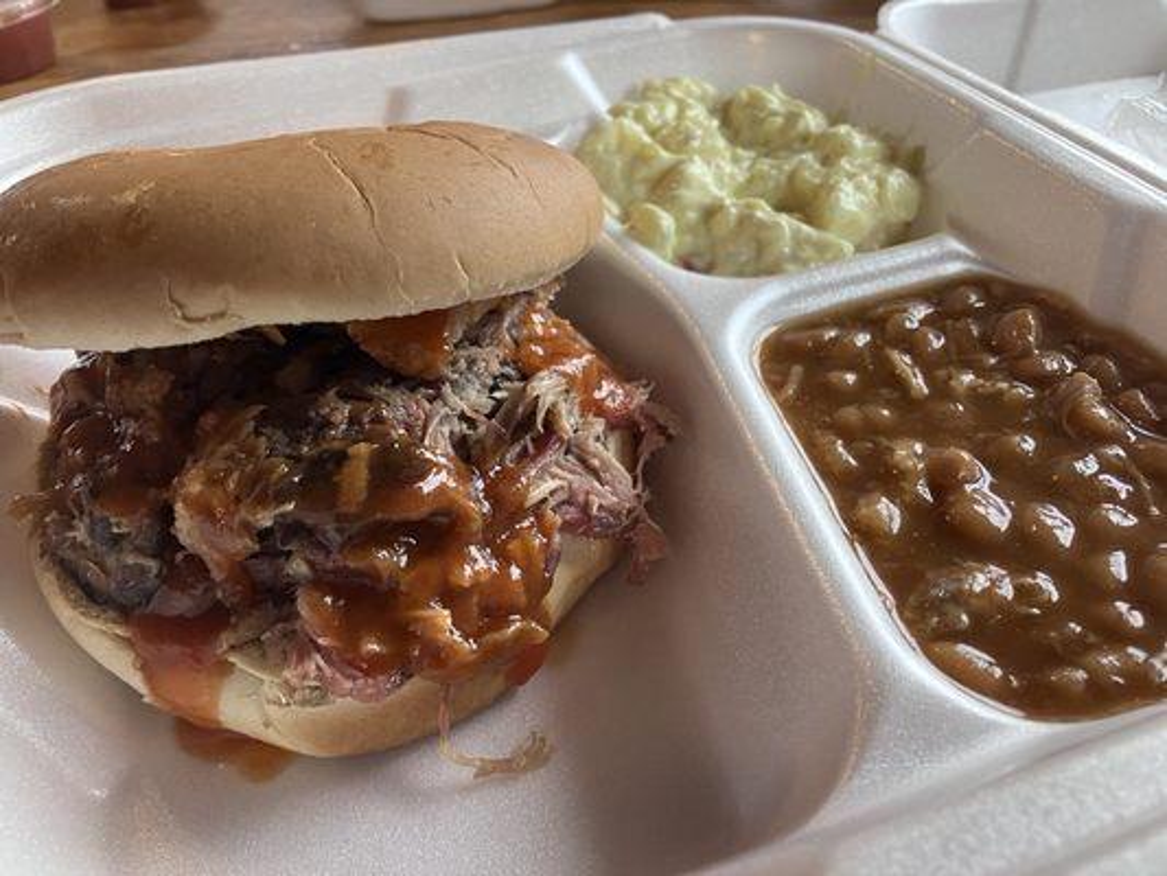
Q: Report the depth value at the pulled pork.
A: Roughly 26.9 cm from the viewpoint.
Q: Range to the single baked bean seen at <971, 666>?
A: I'd estimate 25.7 cm.
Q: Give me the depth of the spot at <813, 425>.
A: I'd say 30.2 cm.
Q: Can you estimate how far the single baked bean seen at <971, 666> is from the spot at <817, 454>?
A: That's roughly 5.5 cm.
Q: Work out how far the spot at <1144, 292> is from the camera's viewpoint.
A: Close to 32.1 cm.
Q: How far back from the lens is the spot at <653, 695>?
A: I'd say 30.1 cm.
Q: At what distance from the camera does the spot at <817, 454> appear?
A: 29.5 cm or so.
